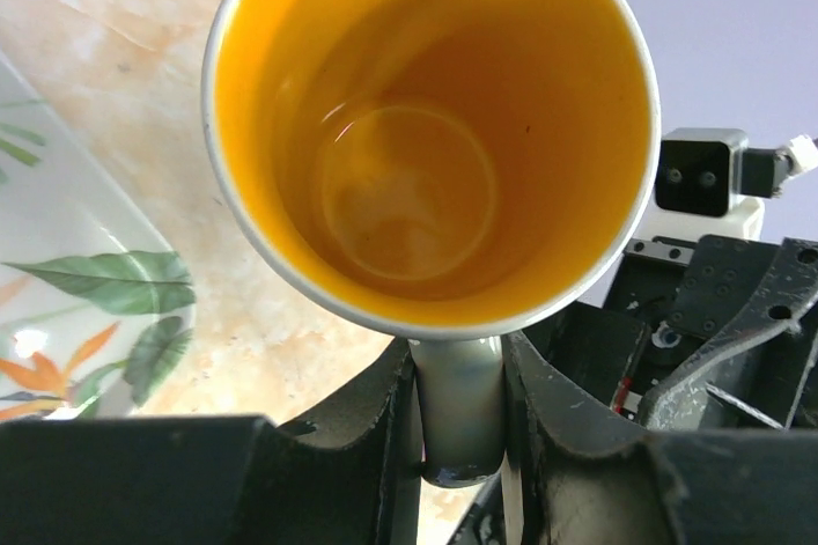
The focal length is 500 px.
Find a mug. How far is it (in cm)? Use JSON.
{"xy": [434, 131], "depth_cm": 15.3}
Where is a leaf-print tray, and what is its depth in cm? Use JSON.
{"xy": [76, 281], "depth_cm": 23.1}
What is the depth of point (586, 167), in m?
0.12
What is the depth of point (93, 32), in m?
0.25
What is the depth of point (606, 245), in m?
0.10
